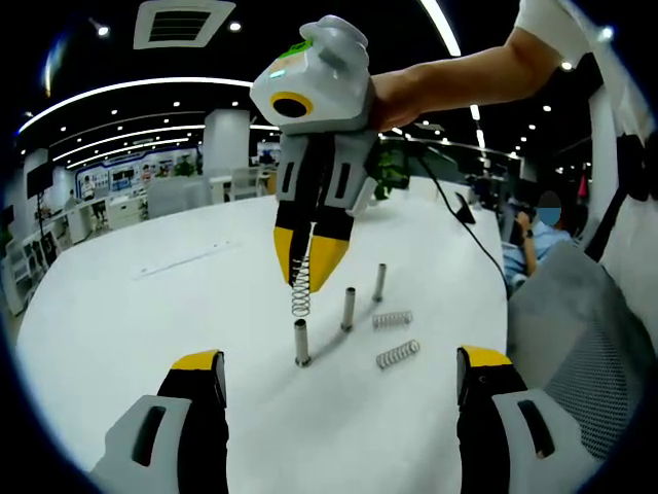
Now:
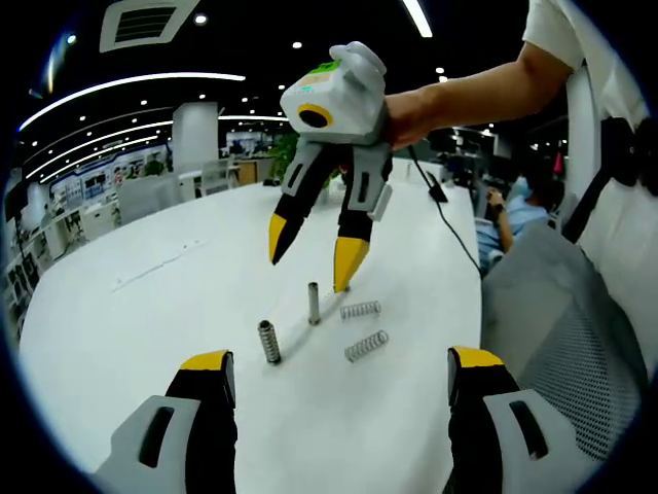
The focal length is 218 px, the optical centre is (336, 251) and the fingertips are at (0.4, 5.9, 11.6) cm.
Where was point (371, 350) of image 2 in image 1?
[403, 358]
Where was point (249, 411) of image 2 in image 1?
[270, 410]
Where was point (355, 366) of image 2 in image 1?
[383, 374]
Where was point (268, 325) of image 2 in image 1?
[304, 324]
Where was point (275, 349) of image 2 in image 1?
[305, 350]
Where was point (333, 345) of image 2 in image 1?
[363, 351]
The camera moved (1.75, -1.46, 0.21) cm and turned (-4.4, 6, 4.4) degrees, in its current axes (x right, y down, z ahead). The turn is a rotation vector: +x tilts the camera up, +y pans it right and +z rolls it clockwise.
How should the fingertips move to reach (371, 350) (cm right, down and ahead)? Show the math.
Same point in image 1: (403, 358)
Lens distortion: too large to triangulate
Depth ≈ 22.9 cm
Right of the camera ≈ 4.0 cm
Down from the camera ≈ 11.3 cm
From the fingertips = (right, down, depth) - fingertips = (4.0, 11.3, 22.9) - (0.4, 5.9, 11.6) = (3.6, 5.4, 11.3) cm
Between the fingers? no
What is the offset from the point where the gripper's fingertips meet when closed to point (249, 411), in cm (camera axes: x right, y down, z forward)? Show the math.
Same point in image 1: (270, 410)
Lens distortion: too large to triangulate
Depth ≈ 15.2 cm
Right of the camera ≈ -8.2 cm
Down from the camera ≈ 15.1 cm
From the fingertips = (right, down, depth) - fingertips = (-8.2, 15.1, 15.2) - (0.4, 5.9, 11.6) = (-8.6, 9.2, 3.6) cm
Between the fingers? no
